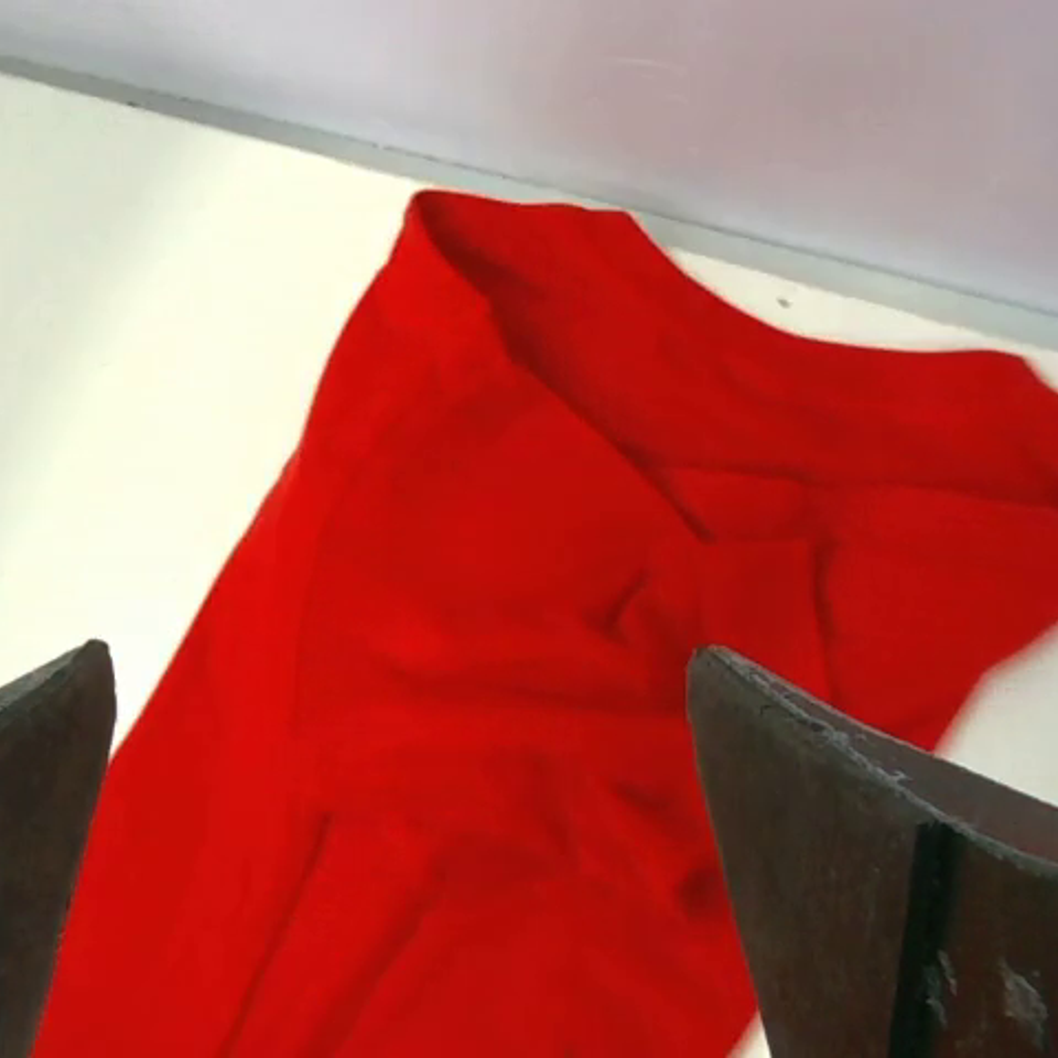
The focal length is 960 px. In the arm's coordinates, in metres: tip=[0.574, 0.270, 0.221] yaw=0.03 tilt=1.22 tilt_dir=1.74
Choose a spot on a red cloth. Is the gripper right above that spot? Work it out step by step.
Red cloth: pixel (613, 479)
Spot straight below the gripper: (611, 770)
Offset right in the image ≈ 0.008 m
Offset up in the image ≈ 0.106 m
Image right, in the arm's axes = (cos(yaw), sin(yaw)) = (cos(0.03), sin(0.03)) = (1.000, 0.030)
Image up, in the arm's axes = (-sin(yaw), cos(yaw)) = (-0.030, 1.000)
Move = offset right × image right + offset up × image up = 0.008 × (1.000, 0.030) + 0.106 × (-0.030, 1.000) = (0.005, 0.106) m
New position = tip + move = (0.574, 0.270) + (0.005, 0.106) = (0.579, 0.376) m
Distance to move = √(0.005² + 0.106²) = 0.106 m
Lined up (within 0.02 m)? 0.106 ≥ 0.02, so no
